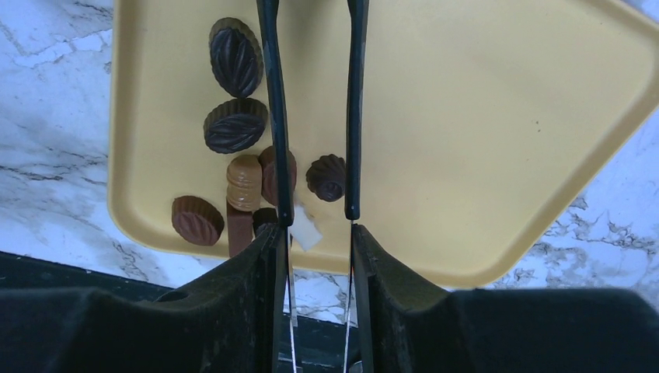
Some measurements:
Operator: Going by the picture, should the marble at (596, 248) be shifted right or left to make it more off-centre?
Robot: right
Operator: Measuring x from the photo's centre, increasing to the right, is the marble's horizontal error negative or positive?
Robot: positive
